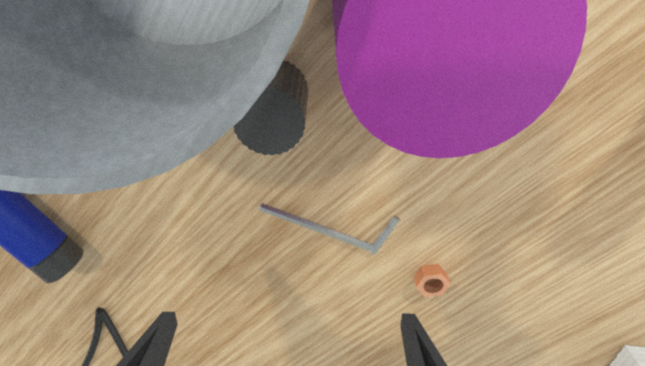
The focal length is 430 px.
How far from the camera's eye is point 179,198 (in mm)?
174

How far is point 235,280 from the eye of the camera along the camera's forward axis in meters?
0.197

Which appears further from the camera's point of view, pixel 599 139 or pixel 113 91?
pixel 599 139

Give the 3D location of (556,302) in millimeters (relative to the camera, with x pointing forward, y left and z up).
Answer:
(203, -109, -56)

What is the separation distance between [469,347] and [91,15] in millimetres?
217

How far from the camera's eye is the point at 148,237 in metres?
0.184

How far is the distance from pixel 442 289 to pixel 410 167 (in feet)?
0.198

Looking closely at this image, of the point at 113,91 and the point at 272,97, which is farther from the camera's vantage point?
the point at 272,97

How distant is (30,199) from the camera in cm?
17.4

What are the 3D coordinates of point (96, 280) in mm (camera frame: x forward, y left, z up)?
(198, 104, -45)

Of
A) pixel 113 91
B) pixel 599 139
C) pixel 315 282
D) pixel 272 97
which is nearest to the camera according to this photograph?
pixel 113 91

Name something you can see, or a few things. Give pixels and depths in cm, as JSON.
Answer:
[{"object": "cylinder", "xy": [455, 54], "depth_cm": 8.0}, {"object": "cap", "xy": [276, 113], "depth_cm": 12.5}, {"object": "hex key", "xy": [333, 232], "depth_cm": 17.9}, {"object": "marker", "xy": [15, 227], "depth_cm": 16.1}, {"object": "nut", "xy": [433, 285], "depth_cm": 19.4}]

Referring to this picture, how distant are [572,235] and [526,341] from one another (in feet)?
0.221

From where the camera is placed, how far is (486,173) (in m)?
0.167

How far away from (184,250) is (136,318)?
54mm

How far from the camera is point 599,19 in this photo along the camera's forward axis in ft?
0.452

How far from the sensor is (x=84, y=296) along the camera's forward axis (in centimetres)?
20.3

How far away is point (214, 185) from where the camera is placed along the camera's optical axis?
0.559 ft
